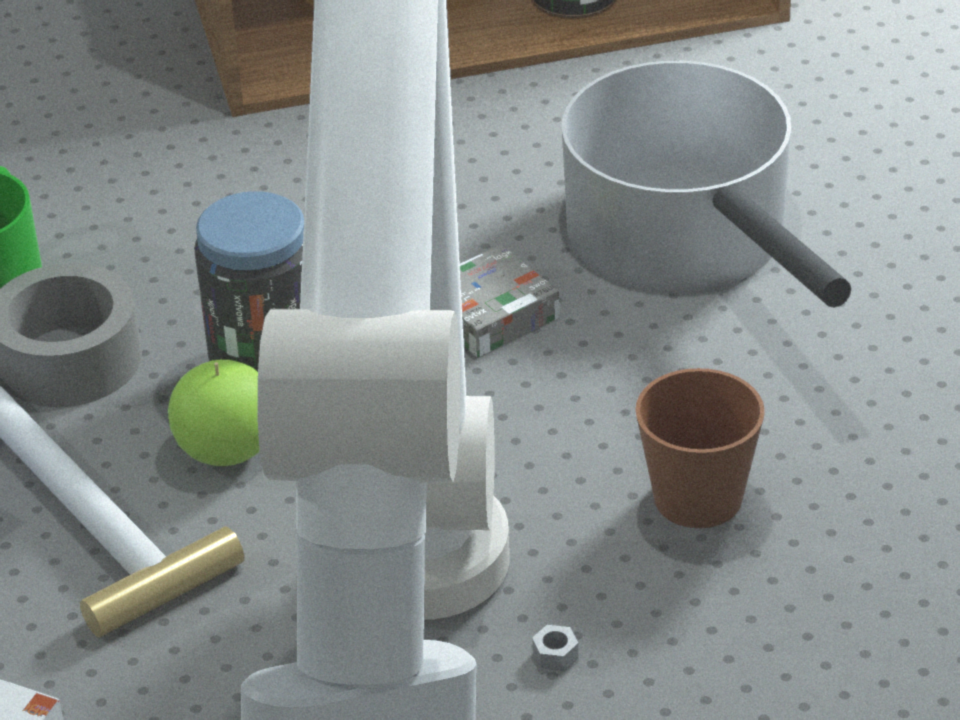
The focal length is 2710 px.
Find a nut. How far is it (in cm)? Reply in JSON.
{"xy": [555, 639], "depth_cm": 173.0}
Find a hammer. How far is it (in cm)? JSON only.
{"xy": [115, 532], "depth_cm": 179.5}
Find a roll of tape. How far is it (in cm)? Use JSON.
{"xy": [74, 359], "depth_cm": 190.8}
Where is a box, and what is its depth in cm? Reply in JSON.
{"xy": [502, 300], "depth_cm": 196.5}
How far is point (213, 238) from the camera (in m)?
1.846
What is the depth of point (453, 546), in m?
1.752
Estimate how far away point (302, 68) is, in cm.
223.9
